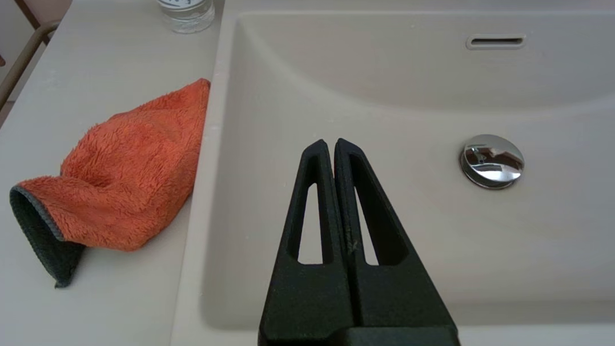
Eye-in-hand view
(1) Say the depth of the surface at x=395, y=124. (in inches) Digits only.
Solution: 18.1
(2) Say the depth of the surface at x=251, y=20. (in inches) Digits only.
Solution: 17.4
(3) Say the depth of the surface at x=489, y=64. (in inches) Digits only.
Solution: 18.8
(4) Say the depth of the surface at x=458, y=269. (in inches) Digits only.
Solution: 13.8
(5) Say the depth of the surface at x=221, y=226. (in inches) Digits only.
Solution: 11.3
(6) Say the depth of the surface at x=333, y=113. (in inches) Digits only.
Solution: 18.4
